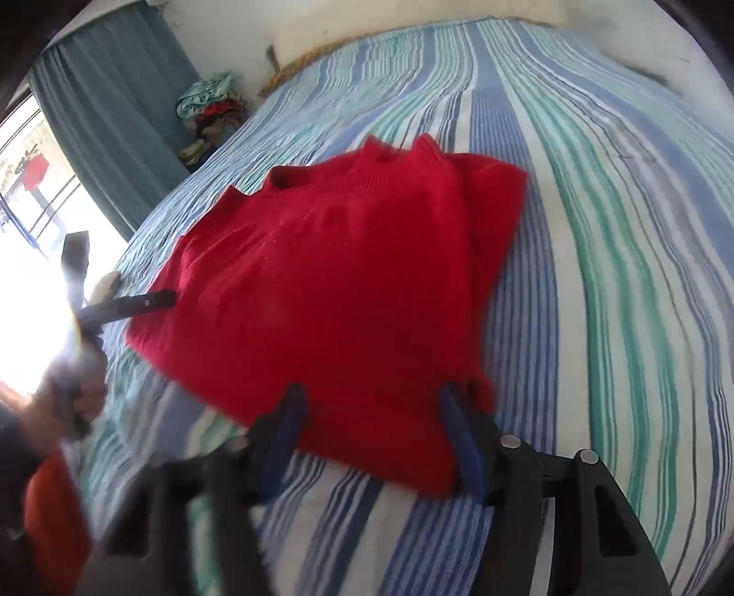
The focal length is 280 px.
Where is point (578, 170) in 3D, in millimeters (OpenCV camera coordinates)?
(156, -109, 148)

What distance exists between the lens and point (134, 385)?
21.1cm

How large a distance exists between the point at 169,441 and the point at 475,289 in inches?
8.84

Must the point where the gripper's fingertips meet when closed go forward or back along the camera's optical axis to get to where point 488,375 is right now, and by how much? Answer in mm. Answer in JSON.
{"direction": "back", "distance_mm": 21}

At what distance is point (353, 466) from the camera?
105mm

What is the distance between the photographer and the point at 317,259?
15.6 centimetres

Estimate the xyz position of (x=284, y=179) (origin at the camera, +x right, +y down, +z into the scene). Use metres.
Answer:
(-0.099, -0.155, 0.284)

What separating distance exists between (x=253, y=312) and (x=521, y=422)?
14.9 cm

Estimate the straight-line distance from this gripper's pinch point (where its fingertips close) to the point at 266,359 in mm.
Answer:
60

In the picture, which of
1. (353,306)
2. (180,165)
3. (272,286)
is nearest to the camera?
(353,306)

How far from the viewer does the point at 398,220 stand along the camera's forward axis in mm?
149

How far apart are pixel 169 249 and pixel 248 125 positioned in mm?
1053

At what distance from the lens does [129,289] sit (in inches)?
16.27

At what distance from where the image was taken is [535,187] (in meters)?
0.154

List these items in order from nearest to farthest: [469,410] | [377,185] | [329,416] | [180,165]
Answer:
[469,410] → [329,416] → [377,185] → [180,165]

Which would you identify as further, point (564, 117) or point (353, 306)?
point (564, 117)

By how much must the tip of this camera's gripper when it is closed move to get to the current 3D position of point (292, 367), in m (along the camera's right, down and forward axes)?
(-0.040, -0.011, 0.005)

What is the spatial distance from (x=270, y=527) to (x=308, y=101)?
1305 millimetres

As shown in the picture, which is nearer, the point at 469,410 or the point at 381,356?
the point at 469,410

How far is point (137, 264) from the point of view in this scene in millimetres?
492

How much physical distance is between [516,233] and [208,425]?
0.220 m

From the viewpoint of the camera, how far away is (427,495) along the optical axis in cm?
8.9

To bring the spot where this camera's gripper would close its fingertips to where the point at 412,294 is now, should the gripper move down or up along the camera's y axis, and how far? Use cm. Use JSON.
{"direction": "up", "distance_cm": 4.6}

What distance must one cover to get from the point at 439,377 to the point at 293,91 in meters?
1.493

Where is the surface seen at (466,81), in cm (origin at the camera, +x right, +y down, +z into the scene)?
(21.2, -52.3, 44.2)

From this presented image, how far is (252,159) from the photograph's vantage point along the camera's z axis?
52.5 centimetres

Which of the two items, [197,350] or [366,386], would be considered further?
[197,350]
